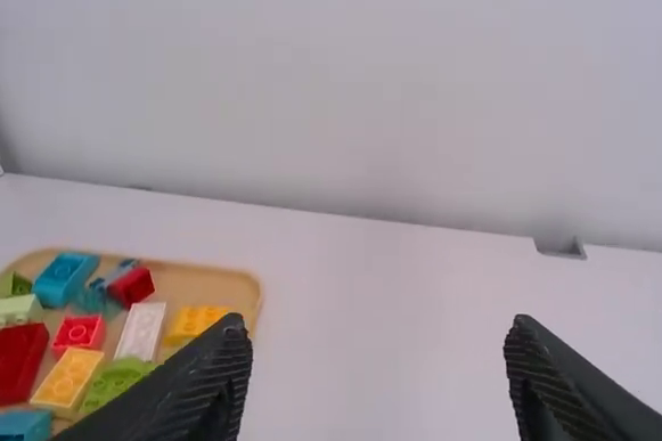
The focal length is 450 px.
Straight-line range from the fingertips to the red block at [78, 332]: 41.8 cm.
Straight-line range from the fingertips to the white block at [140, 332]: 39.9 cm.
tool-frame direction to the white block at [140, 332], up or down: Down.
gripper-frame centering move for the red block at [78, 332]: Left 26.8 cm and down 22.8 cm.
